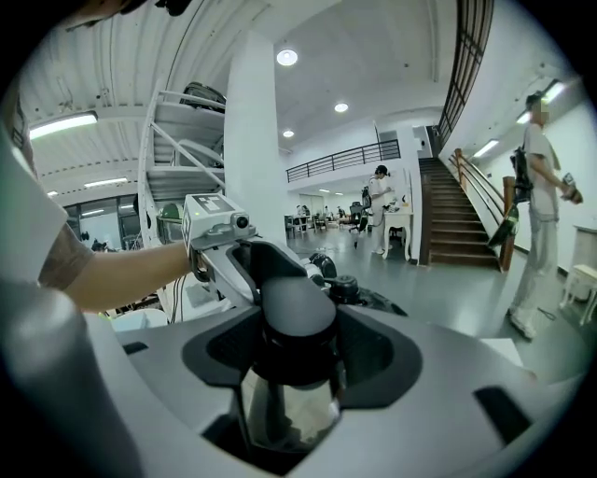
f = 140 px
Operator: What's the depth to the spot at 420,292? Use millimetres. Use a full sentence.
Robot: The distance between the lens and the spot at 420,292 is 1149 mm.
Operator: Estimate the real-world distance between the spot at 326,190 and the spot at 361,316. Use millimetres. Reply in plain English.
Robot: Straight-line distance, the spot at 326,190 to the spot at 361,316: 7089 mm.
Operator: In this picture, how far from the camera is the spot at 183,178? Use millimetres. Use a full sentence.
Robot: The camera sees the spot at 183,178 at a depth of 724 mm.
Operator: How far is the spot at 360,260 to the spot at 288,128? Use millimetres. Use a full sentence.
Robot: As the crow flies, the spot at 360,260 to the spot at 288,128 is 6543 mm.
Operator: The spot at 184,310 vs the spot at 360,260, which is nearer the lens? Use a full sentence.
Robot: Comparing the spot at 184,310 and the spot at 360,260, the smaller distance from the camera belongs to the spot at 184,310.
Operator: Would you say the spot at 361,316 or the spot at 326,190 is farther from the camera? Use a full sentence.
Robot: Of the spot at 361,316 and the spot at 326,190, the one farther from the camera is the spot at 326,190.
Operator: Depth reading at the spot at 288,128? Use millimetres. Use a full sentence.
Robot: The camera is separated from the spot at 288,128 by 5614 mm.
